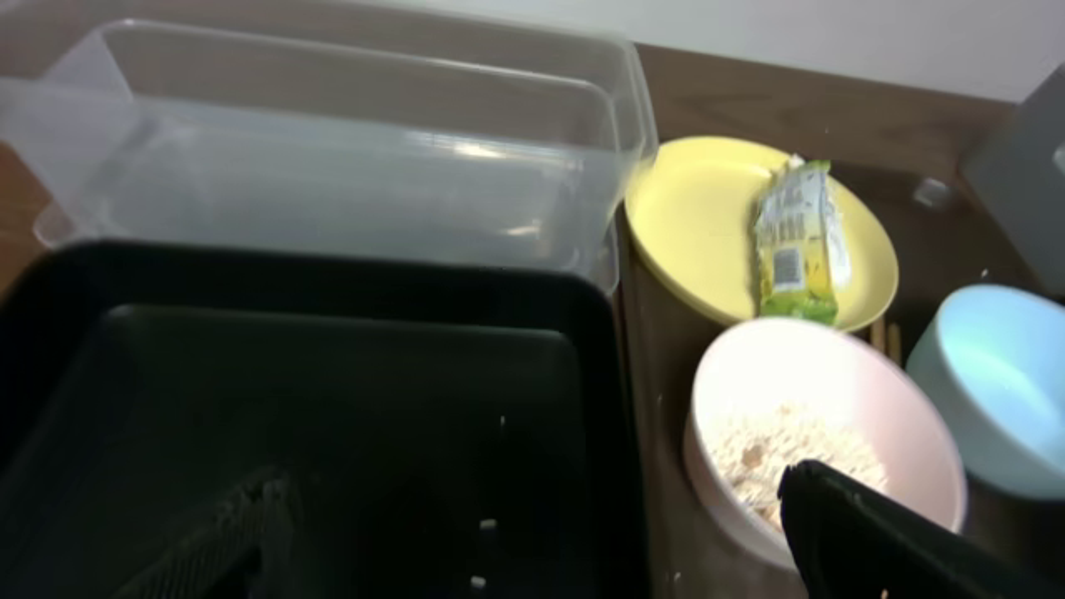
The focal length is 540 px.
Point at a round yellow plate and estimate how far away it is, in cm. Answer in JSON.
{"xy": [689, 207], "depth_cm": 38.7}
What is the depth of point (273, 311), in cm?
28.8
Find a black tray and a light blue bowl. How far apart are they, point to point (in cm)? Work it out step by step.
Black tray: pixel (408, 383), depth ~ 27.4 cm
Light blue bowl: pixel (985, 365), depth ~ 32.9 cm
Difference in the image plane ~ 34.1 cm
Depth difference = 32.9 - 27.4 = 5.5 cm
Total distance = sqrt(difference in the image plane**2 + depth difference**2) = sqrt(34.1**2 + 5.5**2) = 34.5 cm
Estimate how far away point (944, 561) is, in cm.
6.0
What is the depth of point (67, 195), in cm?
27.7
